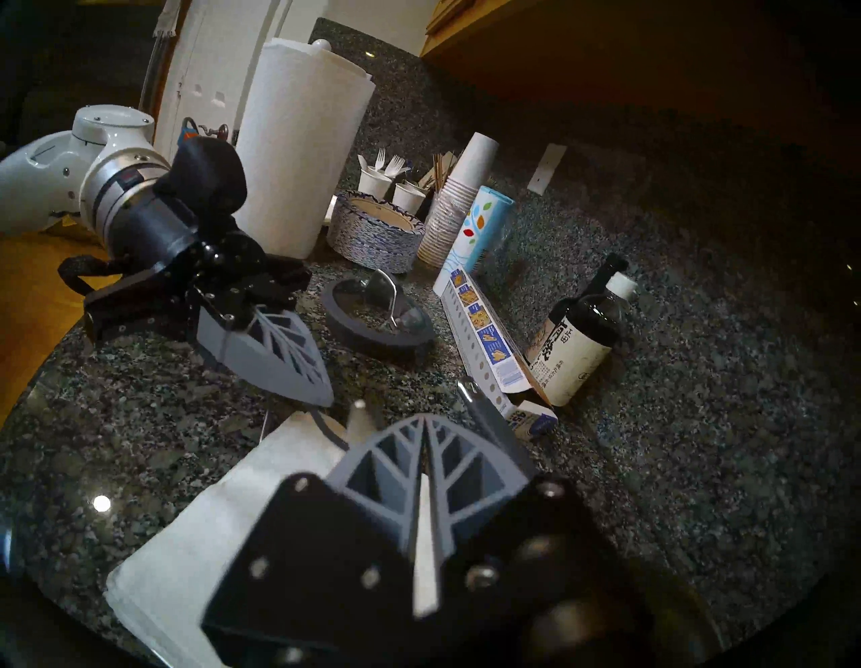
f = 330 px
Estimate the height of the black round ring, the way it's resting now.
It stands 3.4 cm high.
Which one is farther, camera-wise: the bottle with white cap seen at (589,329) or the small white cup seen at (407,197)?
The small white cup, by depth.
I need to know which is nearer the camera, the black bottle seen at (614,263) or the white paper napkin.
Closer: the white paper napkin
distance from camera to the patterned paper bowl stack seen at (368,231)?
About 54.6 cm.
